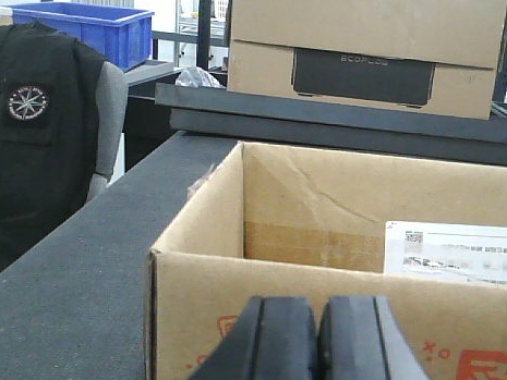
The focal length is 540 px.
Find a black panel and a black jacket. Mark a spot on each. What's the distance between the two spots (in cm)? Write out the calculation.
Black panel: pixel (364, 78), depth ≈ 93.6 cm
Black jacket: pixel (32, 136), depth ≈ 102.4 cm
Gap in the image plane ≈ 62.7 cm
Depth gap = 102.4 − 93.6 = 8.8 cm
Total distance = √(gap in the image plane² + depth gap²) = √(62.7² + 8.8²) = 63.3 cm
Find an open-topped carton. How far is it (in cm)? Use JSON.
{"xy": [189, 301], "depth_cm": 19.8}
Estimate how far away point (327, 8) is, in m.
0.90
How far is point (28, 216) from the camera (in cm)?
103.0
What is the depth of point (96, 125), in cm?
106.0
